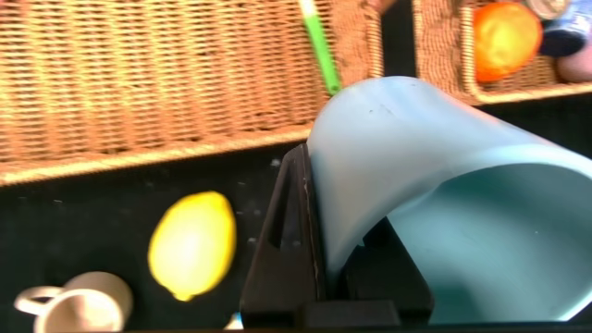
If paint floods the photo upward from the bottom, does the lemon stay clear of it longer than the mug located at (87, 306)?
yes
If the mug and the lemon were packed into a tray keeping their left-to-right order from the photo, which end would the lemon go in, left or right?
right
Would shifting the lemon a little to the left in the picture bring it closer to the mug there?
yes
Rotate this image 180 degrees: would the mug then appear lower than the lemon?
no
